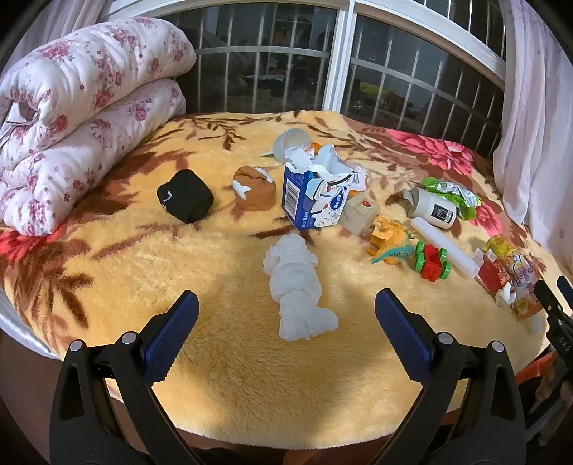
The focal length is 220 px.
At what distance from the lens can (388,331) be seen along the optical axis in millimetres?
90

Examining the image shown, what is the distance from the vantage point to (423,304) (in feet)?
0.530

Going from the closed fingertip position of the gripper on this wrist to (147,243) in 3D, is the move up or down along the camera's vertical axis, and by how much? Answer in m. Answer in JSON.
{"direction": "up", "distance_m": 0.025}

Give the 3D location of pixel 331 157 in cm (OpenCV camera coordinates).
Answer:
(4.6, -8.1, 22.5)

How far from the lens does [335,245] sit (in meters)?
0.229

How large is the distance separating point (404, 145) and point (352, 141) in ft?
0.651

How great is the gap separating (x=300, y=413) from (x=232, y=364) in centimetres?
5.5

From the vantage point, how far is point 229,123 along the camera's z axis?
0.480 m

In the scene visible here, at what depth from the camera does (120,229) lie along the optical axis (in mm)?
186

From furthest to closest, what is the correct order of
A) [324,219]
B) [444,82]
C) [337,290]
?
[444,82], [324,219], [337,290]

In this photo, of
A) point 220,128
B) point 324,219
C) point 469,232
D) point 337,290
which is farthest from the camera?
point 220,128

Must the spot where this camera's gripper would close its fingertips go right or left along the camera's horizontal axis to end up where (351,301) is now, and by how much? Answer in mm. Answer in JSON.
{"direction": "right", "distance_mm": 51}

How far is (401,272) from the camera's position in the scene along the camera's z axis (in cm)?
19.8

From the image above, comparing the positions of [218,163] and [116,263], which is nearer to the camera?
[116,263]

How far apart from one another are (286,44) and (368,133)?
1.355ft

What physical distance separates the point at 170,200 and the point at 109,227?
0.084 meters

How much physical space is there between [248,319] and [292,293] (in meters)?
0.038

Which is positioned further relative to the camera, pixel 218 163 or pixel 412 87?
pixel 412 87

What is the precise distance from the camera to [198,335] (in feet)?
0.420

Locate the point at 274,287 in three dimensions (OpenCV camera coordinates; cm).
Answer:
(-0.9, 3.6, 14.6)

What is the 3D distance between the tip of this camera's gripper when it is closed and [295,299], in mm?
9

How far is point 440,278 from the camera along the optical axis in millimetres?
184

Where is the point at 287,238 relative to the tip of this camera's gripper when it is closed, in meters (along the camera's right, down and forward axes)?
(0.000, -0.031, 0.041)

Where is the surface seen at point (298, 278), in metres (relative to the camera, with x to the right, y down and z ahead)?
(0.007, 0.030, 0.145)

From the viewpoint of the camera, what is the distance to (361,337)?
142 mm

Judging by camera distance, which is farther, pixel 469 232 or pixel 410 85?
pixel 410 85

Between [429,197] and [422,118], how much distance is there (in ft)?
2.047
